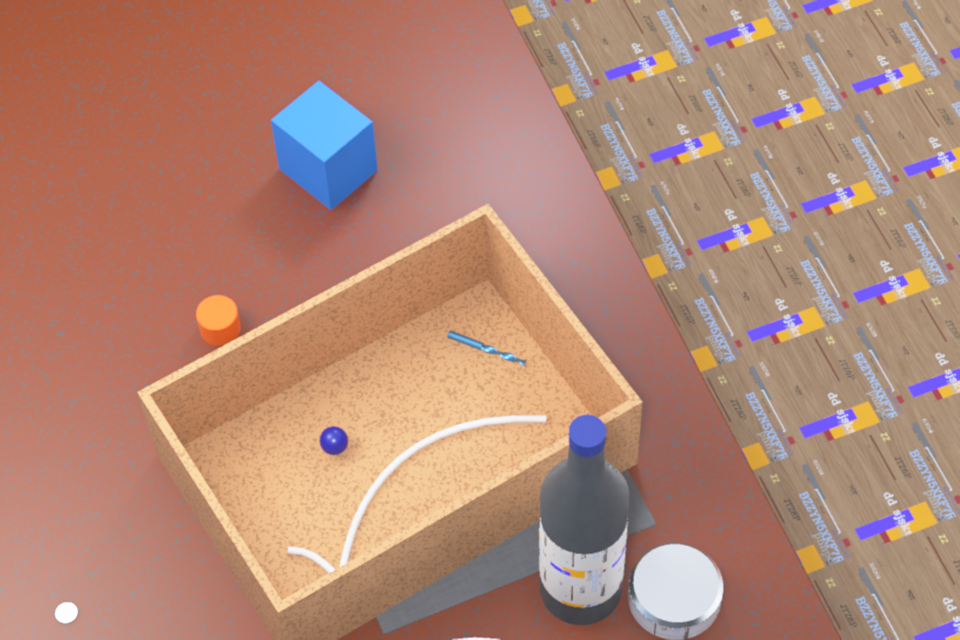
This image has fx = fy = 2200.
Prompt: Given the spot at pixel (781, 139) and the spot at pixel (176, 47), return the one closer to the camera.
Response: the spot at pixel (176, 47)

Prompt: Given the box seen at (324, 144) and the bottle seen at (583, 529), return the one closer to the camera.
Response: the bottle

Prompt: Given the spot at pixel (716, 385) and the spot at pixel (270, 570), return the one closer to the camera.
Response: the spot at pixel (270, 570)

